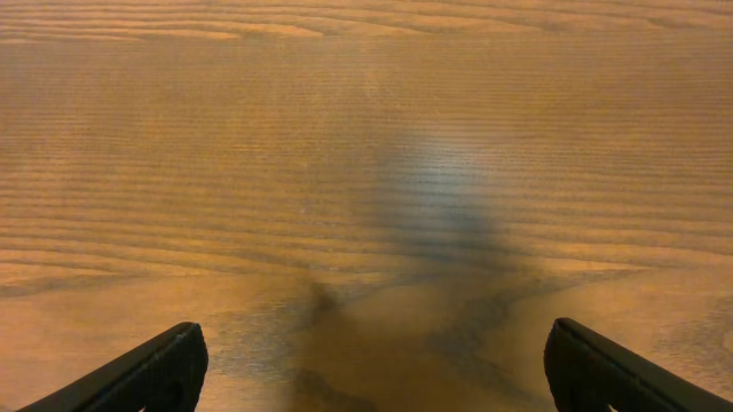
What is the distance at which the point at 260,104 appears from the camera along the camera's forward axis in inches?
9.36

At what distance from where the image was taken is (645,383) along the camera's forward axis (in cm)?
6.2

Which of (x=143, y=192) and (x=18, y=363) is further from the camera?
(x=143, y=192)

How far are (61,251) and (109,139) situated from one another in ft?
0.242

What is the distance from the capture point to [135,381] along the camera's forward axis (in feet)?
0.232

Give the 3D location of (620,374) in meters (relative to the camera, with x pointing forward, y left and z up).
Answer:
(0.063, -0.043, -0.029)

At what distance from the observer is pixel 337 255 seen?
7.40 inches

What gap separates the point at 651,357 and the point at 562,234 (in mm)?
65

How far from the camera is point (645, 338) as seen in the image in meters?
0.166

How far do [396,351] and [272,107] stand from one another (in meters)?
0.164

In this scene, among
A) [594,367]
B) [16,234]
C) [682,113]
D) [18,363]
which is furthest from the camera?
[682,113]

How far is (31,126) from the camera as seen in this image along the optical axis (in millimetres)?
233

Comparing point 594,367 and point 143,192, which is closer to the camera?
point 594,367

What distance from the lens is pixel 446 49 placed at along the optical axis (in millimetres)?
258

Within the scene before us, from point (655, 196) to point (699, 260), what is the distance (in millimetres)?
38

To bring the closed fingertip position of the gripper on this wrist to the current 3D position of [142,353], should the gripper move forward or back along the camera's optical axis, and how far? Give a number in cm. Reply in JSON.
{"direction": "back", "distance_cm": 2.0}

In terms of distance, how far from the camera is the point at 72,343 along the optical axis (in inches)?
6.73

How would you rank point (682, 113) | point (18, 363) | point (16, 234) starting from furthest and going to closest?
point (682, 113) > point (16, 234) > point (18, 363)

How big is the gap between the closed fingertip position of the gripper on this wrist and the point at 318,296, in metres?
0.087

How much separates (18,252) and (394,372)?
0.203m

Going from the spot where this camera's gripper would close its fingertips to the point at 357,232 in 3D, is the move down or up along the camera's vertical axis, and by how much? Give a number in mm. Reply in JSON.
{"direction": "up", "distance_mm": 20}

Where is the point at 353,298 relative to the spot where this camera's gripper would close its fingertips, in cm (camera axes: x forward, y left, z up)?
(8.3, 0.7, -1.0)

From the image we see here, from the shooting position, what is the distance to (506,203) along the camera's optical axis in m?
0.200

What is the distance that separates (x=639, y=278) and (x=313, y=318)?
15.8 cm

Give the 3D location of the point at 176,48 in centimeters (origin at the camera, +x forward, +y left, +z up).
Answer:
(26.5, 13.9, 11.4)

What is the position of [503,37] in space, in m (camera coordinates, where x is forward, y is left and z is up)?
(0.263, -0.095, 0.121)

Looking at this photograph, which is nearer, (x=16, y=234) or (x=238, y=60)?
(x=16, y=234)
